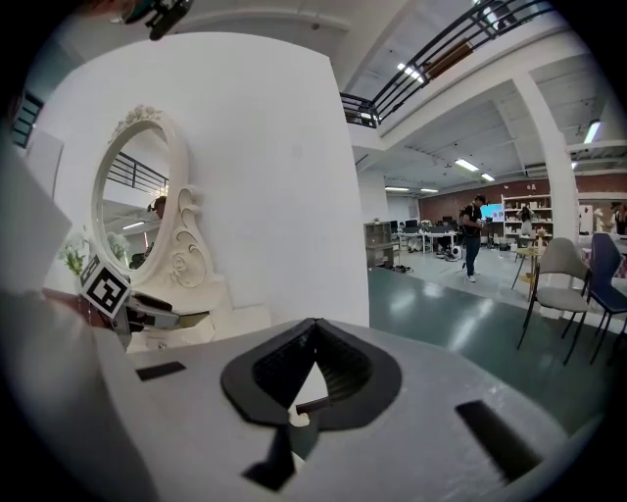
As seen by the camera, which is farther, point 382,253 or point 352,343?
point 382,253

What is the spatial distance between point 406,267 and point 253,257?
150.75 inches

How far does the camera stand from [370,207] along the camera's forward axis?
3836mm

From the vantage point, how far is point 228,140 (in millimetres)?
405

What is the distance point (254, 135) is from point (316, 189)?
1.007 ft

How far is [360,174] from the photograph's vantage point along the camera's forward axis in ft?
12.254

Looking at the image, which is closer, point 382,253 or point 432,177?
point 382,253

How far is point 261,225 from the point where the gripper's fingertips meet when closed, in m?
0.418

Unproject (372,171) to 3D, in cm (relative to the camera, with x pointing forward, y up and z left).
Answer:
(379.3, 216.4, -161.2)

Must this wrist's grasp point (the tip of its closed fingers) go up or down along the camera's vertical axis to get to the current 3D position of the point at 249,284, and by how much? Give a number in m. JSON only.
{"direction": "down", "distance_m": 0.074}

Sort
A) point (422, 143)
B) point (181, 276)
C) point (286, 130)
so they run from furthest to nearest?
point (422, 143)
point (286, 130)
point (181, 276)

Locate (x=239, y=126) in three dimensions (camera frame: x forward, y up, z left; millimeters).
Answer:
(411, 434, 278)

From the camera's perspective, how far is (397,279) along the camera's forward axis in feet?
8.507

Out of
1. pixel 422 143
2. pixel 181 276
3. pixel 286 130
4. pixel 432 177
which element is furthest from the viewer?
pixel 432 177

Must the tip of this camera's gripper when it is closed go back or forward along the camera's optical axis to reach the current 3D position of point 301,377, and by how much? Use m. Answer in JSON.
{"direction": "back", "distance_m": 0.021}

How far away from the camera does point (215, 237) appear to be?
419 millimetres

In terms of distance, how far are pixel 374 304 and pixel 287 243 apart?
6.038 feet

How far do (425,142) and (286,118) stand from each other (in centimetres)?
317.0

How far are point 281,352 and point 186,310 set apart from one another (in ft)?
1.179

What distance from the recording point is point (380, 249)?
3.539 m

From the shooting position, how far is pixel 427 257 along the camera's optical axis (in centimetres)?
395.4

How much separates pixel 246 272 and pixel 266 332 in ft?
1.384

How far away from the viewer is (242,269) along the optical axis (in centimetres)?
45.1

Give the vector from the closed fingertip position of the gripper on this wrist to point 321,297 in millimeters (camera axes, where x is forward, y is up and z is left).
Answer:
(441, -141, -29)

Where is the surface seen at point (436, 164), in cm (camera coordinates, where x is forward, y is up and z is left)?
(299.6, 221.9, -322.4)

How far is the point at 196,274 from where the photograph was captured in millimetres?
372

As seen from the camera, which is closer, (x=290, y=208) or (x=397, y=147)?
(x=290, y=208)
